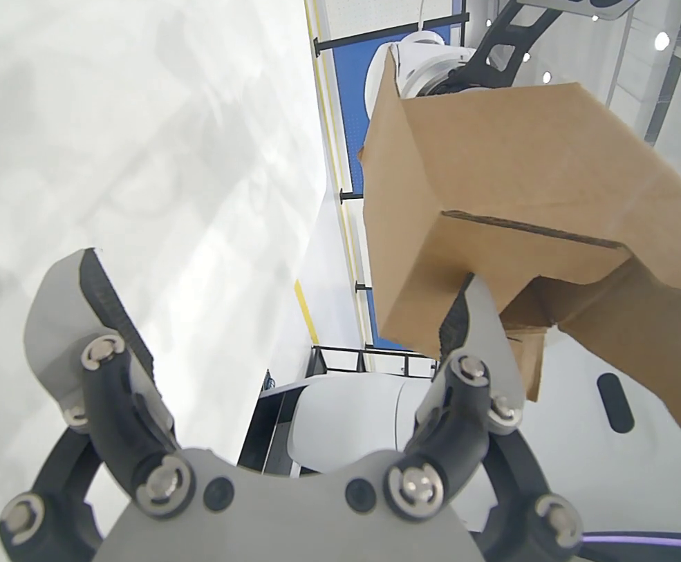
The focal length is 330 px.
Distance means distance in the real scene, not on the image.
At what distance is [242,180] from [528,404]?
444mm

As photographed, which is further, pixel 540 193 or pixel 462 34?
pixel 462 34

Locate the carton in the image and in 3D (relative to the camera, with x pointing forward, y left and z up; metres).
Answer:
(493, 202), at (0.112, -0.049, 0.025)

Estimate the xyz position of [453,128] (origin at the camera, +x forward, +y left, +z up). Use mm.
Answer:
(139, -47, 63)

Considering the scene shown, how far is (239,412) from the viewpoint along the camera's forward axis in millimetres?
364

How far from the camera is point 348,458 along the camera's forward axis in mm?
509

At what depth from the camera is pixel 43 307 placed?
0.253 ft

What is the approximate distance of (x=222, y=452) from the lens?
0.327 m

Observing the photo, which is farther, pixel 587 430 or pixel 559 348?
pixel 559 348

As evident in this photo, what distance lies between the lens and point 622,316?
0.139 m

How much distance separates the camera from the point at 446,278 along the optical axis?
0.133m

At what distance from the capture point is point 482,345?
0.102m

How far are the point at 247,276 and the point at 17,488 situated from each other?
26.7 centimetres

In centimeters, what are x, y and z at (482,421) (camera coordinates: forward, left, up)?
(8.1, -3.2, -3.2)

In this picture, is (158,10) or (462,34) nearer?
(158,10)

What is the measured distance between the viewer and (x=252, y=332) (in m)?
0.389

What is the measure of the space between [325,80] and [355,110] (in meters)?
0.381

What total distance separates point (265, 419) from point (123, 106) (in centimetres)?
68.5
